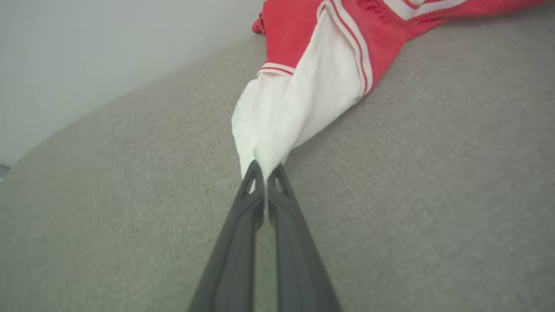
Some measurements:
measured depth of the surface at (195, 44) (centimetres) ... 41.0
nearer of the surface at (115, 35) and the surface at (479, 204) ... surface at (479, 204)
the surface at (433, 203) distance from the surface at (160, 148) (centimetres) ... 22.9
